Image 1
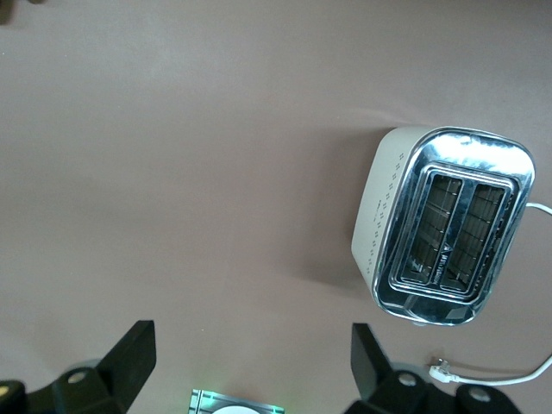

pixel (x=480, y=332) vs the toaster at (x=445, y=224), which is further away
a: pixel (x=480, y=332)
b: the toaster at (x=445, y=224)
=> a: pixel (x=480, y=332)
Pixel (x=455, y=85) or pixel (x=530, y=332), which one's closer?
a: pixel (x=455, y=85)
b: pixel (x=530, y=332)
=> a: pixel (x=455, y=85)
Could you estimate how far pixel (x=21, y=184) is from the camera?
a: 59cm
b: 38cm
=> a: 59cm
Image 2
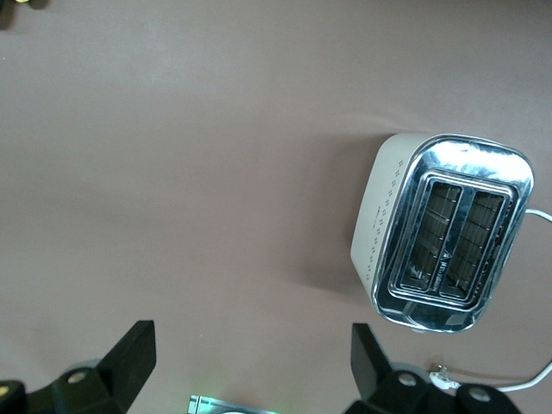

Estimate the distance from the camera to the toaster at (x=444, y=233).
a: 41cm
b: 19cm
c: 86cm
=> a: 41cm
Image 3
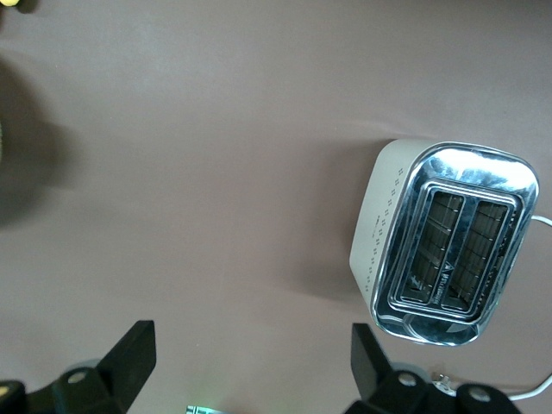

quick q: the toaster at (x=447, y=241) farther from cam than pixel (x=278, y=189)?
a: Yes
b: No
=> b: No
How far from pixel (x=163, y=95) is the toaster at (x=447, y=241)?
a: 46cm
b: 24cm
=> a: 46cm
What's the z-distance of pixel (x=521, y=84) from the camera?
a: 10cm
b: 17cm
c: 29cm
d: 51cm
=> d: 51cm
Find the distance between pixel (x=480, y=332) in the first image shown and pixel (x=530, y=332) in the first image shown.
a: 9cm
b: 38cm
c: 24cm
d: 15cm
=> a: 9cm
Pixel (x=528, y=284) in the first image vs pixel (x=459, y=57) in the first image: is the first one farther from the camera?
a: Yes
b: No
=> a: Yes
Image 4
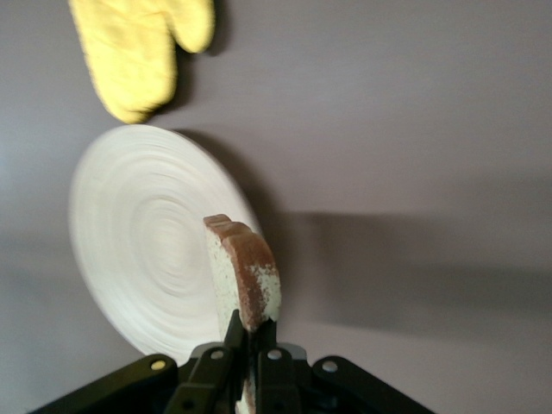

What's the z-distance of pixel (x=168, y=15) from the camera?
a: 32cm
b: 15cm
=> a: 32cm
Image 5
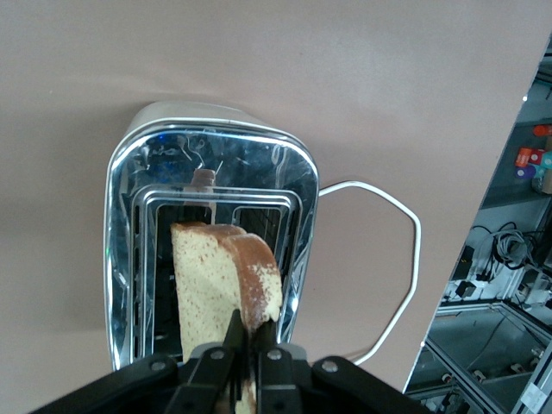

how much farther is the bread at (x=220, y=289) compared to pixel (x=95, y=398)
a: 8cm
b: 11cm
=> a: 8cm
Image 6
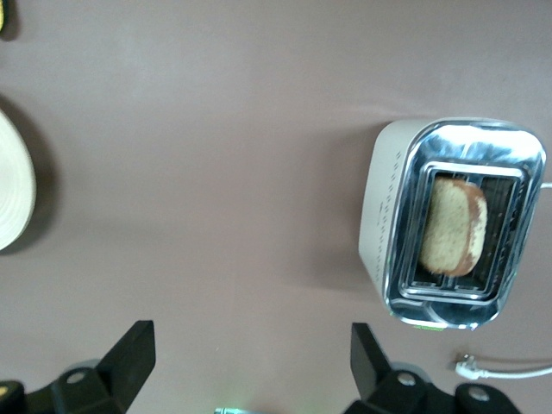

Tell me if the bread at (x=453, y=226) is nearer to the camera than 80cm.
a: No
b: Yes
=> b: Yes
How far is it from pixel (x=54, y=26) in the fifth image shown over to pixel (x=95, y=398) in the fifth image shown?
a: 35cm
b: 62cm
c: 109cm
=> a: 35cm
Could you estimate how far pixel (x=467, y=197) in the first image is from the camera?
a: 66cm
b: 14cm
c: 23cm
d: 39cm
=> d: 39cm
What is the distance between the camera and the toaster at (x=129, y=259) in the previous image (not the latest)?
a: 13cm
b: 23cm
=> b: 23cm
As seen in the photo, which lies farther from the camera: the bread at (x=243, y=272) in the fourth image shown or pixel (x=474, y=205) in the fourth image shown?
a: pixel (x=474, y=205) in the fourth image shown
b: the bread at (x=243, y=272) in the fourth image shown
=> a: pixel (x=474, y=205) in the fourth image shown
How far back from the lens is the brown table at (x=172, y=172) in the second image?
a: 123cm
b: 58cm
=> b: 58cm
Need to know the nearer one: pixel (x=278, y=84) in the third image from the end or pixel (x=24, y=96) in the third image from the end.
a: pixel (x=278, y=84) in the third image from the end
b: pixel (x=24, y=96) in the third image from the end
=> a: pixel (x=278, y=84) in the third image from the end
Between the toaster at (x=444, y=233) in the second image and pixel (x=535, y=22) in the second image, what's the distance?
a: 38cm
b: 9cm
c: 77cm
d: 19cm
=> a: 38cm
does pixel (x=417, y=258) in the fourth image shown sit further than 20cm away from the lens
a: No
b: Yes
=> b: Yes
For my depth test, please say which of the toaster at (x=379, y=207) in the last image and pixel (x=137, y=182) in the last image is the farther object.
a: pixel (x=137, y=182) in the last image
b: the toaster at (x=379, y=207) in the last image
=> a: pixel (x=137, y=182) in the last image
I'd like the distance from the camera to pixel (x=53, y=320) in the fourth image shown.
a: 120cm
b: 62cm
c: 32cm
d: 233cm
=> b: 62cm
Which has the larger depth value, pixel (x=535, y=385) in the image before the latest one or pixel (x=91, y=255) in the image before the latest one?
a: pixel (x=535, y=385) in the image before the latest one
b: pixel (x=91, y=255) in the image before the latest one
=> a: pixel (x=535, y=385) in the image before the latest one
